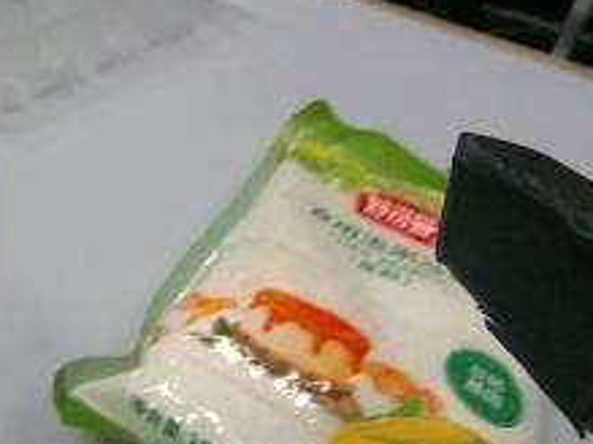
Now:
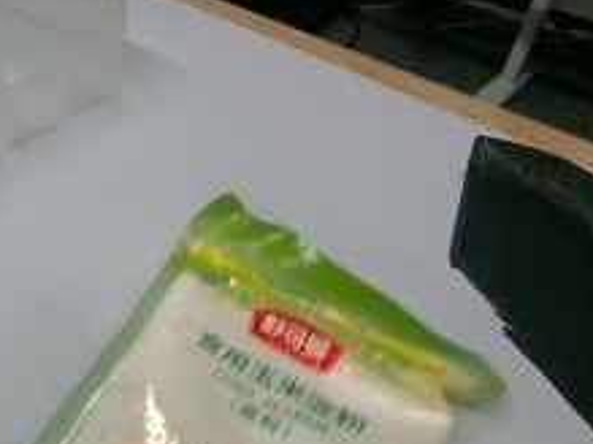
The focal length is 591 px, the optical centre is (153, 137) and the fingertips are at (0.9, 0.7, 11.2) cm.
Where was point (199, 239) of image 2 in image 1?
[297, 135]
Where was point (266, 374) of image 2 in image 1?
[377, 242]
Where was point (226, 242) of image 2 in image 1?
[323, 141]
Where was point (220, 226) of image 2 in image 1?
[316, 127]
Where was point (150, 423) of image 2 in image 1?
[279, 266]
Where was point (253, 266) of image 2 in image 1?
[353, 159]
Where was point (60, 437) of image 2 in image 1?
[191, 276]
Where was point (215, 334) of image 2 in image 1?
[324, 208]
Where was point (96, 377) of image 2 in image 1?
[217, 234]
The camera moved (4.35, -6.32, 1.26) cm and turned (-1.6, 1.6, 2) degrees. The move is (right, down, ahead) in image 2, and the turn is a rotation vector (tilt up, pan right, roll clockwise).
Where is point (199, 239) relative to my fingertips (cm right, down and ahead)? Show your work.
Match in image 1: (297, 135)
Lens distortion: small
Without the rotation = (297, 135) rotated by (1.6, -1.6, -2) degrees = (279, 114)
Disparity in y = 114 - 239 = -125 px
Pixels from centre = 114 - 137 = -23 px
Depth = (focal length · move down - pixels from centre · move ahead) / disparity = (591 · (-6.32) - (-23) · 1.26) / (-125) = (-3735.12 - (-28.98)) / (-125) = -3706.14 / (-125) = 29.6 cm
Right of the camera = (x - centre x) · depth / focal length = (199 - 153) · 29.6 / 591 = 2.3 cm
Down from the camera = (y - centre y) · depth / focal length = (239 - 137) · 29.6 / 591 = 5.1 cm
From the fingertips = (right, down, depth) - fingertips = (2.3, 5.1, 29.6) - (0.9, 0.7, 11.2) = (1.4, 4.4, 18.4) cm
Would closing now pinch that exact spot? no
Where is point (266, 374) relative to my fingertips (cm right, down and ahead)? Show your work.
Match in image 1: (377, 242)
Lens distortion: small
Without the rotation = (377, 242) rotated by (1.6, -1.6, -2) degrees = (361, 217)
Disparity in y = 217 - 374 = -157 px
Pixels from centre = 217 - 137 = 80 px
Depth = (focal length · move down - pixels from centre · move ahead) / disparity = (591 · (-6.32) - 80 · 1.26) / (-157) = (-3735.12 - 100.8) / (-157) = -3835.92 / (-157) = 24.4 cm
Right of the camera = (x - centre x) · depth / focal length = (266 - 153) · 24.4 / 591 = 4.7 cm
Down from the camera = (y - centre y) · depth / focal length = (374 - 137) · 24.4 / 591 = 9.8 cm
From the fingertips = (right, down, depth) - fingertips = (4.7, 9.8, 24.4) - (0.9, 0.7, 11.2) = (3.8, 9.1, 13.2) cm
Would closing now pinch that exact spot? no
